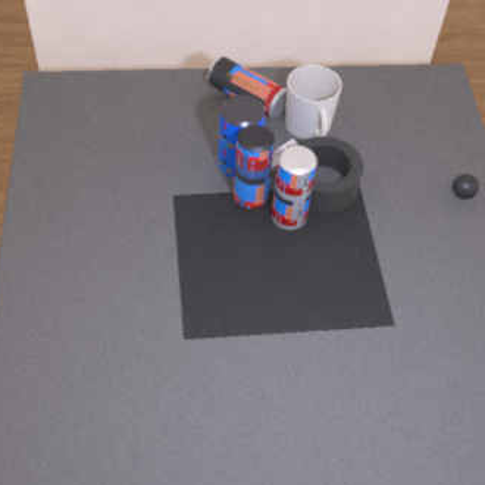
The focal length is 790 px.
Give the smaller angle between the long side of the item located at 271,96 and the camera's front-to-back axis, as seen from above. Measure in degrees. 57
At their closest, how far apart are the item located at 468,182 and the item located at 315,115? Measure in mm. 208
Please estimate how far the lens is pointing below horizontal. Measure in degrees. 53
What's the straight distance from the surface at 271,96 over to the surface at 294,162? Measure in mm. 238
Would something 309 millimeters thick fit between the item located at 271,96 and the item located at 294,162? No
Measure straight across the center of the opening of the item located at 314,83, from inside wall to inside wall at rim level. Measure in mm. 81
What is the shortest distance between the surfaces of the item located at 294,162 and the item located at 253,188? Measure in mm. 16
